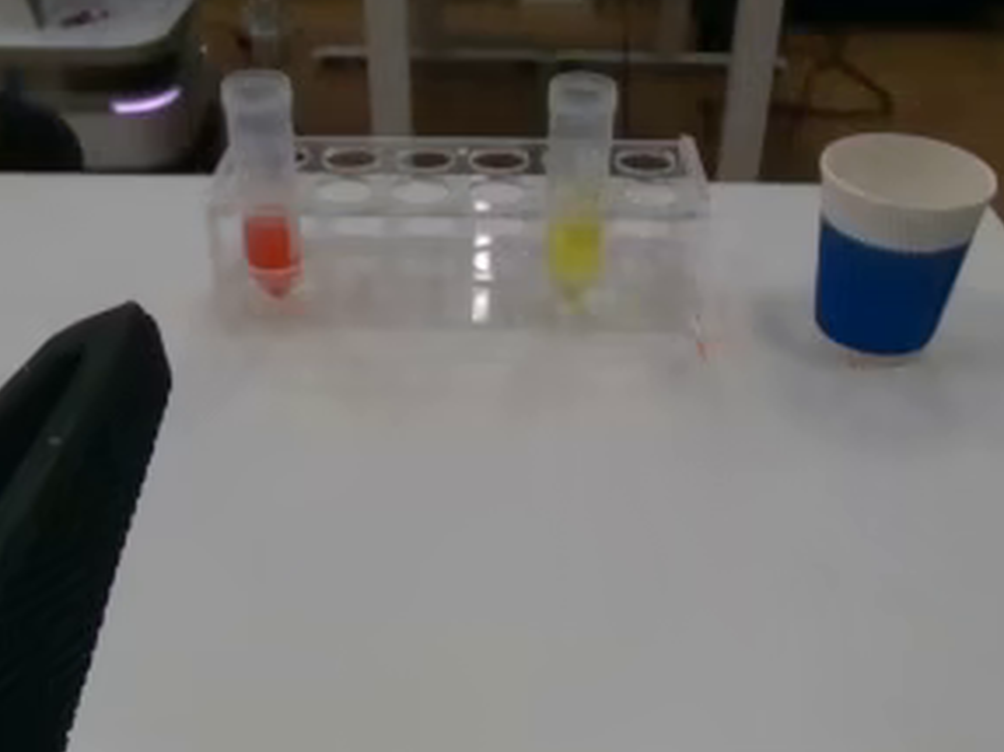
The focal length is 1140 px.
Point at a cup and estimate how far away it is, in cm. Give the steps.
Location: (890, 292)
Endpoints: (899, 356), (911, 136)
Size in the image = √((911 - 899)² + (356 - 136)²) = 220 px
Actual size ≈ 10.8 cm
Distance from the camera = focal length × actual size / size in the image = 1140 × 10.8 / 220 = 56.0 cm
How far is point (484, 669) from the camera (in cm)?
40.9
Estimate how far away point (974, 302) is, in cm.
60.7
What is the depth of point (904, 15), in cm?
316.4
